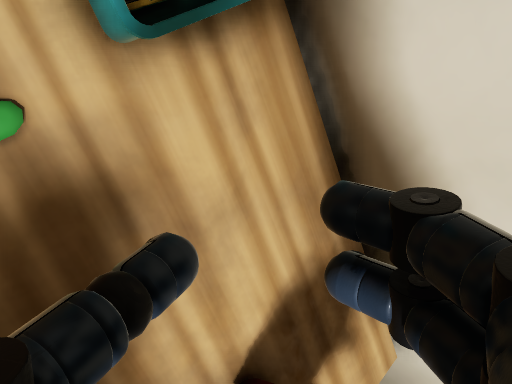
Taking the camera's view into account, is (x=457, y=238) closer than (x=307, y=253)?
Yes

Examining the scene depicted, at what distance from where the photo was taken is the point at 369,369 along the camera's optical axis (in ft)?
1.959

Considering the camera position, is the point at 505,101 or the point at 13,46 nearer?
the point at 13,46

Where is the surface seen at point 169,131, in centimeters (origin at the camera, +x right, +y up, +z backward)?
(-7.6, 5.3, -36.6)

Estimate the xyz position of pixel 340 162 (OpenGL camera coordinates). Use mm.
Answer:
(109, 38, -539)

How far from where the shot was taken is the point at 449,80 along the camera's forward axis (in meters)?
0.385

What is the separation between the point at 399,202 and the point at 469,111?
0.340 meters

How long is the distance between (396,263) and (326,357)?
0.474 metres

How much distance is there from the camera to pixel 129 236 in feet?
1.147

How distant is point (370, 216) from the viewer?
0.342 feet

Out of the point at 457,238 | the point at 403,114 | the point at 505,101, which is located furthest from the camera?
the point at 403,114

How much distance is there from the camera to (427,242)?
8.9 cm

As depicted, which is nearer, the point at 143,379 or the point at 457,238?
the point at 457,238

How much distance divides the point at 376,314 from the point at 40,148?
10.75 inches

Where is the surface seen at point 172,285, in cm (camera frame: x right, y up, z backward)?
(-2.2, -2.5, -11.2)

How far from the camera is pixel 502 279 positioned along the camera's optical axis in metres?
0.069

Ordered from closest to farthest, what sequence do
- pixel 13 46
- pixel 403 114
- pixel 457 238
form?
pixel 457 238
pixel 13 46
pixel 403 114

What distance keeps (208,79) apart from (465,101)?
237 millimetres

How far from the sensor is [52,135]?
30.6 centimetres

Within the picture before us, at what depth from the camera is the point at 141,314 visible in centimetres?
10.2

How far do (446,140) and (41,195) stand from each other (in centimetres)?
36.9

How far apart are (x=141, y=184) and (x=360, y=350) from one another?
400 mm

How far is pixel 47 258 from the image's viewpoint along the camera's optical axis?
1.016ft
